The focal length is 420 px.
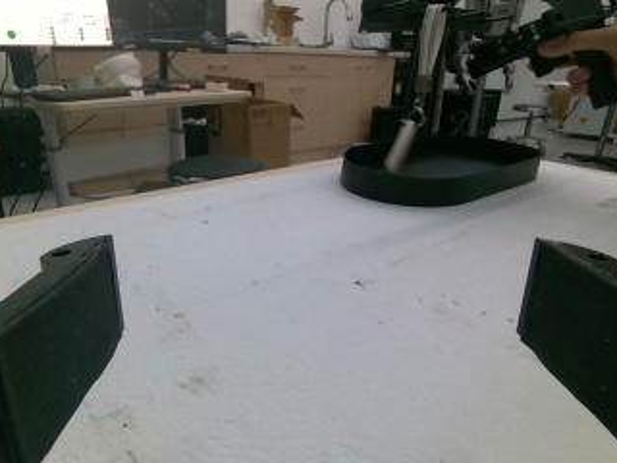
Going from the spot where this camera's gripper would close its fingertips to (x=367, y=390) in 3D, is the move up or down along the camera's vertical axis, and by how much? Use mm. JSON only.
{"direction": "down", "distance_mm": 63}

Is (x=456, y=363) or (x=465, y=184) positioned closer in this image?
(x=456, y=363)

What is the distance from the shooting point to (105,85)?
5.339 feet

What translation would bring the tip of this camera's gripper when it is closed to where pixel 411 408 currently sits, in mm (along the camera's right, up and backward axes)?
(42, -67, -66)

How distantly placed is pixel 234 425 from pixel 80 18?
1757 mm

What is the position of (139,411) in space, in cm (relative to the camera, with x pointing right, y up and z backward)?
(-6.9, -7.4, -16.7)

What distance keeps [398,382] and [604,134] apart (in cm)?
417.3

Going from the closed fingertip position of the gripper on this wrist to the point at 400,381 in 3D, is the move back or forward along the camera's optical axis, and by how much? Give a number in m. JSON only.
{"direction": "forward", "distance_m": 0.080}

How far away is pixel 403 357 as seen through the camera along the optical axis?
0.687 ft

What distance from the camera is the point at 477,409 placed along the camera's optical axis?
18.1 cm

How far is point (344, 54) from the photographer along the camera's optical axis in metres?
3.09

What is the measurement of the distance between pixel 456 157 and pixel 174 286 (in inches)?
19.74

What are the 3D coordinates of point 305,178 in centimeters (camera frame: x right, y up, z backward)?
(-0.4, 6.4, -50.9)

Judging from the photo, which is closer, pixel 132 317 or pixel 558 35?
pixel 132 317

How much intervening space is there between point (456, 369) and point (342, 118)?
3206 millimetres

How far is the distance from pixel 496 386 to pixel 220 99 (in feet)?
5.24

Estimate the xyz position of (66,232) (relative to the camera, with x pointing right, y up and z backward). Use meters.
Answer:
(-0.200, -0.001, -0.331)

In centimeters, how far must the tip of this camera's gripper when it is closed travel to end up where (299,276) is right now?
16.9

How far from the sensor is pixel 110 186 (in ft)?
6.43

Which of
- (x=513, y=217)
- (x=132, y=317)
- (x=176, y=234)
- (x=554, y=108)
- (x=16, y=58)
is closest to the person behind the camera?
(x=132, y=317)

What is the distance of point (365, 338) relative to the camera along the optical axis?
0.22 meters

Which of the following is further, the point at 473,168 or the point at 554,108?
the point at 554,108

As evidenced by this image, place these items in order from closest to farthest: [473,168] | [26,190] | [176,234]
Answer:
1. [176,234]
2. [473,168]
3. [26,190]

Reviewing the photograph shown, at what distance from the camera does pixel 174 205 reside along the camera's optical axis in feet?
1.31

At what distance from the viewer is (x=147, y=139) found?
2.00 metres

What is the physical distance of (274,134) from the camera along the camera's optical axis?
234.4 centimetres

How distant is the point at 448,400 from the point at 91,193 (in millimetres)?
2066
